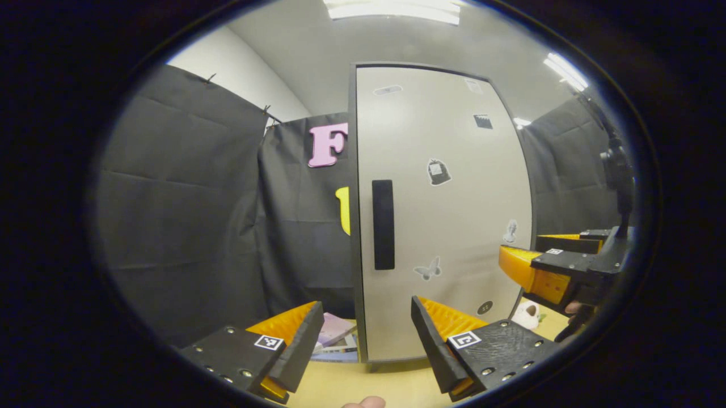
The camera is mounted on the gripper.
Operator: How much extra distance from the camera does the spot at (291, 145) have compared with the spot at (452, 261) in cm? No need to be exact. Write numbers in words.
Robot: seventy-six centimetres
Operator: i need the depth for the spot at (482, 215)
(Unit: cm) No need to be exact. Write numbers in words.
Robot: twenty-eight centimetres
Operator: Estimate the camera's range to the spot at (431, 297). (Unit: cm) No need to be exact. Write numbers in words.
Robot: twenty-nine centimetres
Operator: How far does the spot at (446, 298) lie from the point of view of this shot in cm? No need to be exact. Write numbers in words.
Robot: twenty-eight centimetres
